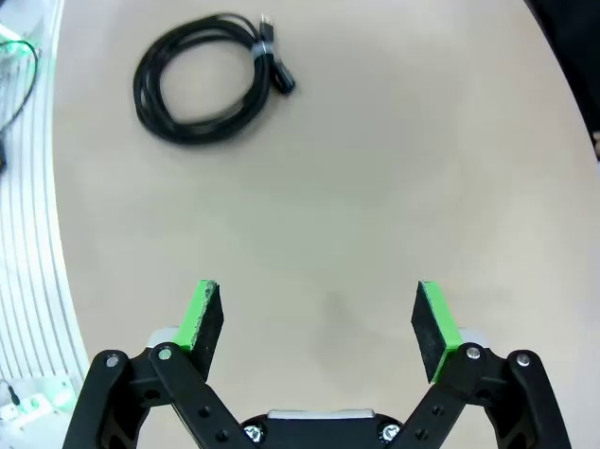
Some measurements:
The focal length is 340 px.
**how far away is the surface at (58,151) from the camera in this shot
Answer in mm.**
I'd estimate 288 mm.

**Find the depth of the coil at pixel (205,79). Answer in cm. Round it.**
Roughly 30 cm.

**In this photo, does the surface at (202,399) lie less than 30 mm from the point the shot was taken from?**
No.

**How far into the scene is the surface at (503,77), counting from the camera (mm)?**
Depth: 299 mm.

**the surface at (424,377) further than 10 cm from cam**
Yes.

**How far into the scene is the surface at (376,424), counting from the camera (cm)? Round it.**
Estimated at 7 cm.

